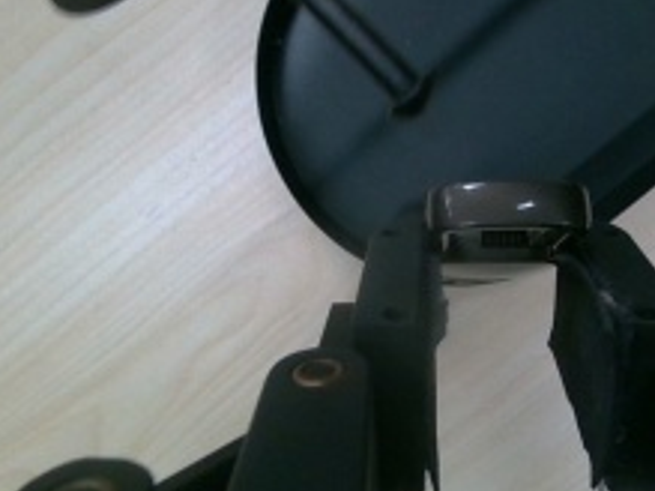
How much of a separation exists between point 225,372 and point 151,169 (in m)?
0.092

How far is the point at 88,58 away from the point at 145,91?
0.025 m

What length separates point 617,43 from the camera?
24.8 cm

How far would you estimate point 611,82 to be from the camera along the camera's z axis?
25.2 cm

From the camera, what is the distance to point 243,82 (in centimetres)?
27.1

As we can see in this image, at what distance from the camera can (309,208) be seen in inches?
10.60

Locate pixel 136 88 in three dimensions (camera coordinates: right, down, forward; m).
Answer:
(-0.076, -0.064, 0.277)

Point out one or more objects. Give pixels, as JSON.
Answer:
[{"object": "dark ring", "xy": [506, 226]}]

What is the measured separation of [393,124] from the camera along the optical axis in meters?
0.265

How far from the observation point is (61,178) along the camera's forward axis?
0.941 feet

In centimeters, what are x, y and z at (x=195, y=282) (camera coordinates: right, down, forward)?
(-5.4, 1.6, 28.9)

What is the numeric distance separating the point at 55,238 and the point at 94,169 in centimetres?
3.4

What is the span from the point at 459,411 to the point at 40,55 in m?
0.229

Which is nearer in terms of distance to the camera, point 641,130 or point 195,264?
point 641,130

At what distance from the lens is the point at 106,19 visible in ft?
0.897

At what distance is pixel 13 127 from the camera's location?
11.24 inches

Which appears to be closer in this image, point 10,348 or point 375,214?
point 375,214
